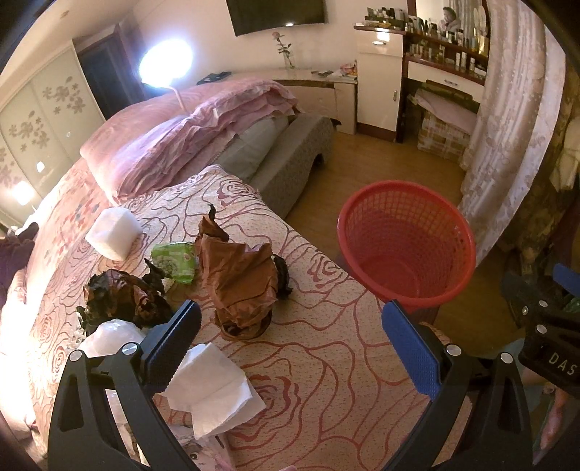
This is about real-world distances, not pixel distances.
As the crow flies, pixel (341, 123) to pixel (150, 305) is 160.6 centimeters.
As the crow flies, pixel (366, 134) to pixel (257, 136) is 95.8 centimeters.
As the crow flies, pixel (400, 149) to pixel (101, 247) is 155.7 centimeters.
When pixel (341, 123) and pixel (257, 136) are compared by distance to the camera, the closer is pixel (257, 136).
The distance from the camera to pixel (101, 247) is 22.9 centimeters.
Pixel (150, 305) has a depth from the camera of 16.0 centimeters.
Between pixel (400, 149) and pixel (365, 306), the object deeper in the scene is pixel (400, 149).
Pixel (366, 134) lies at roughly 138.9 centimeters from the camera.
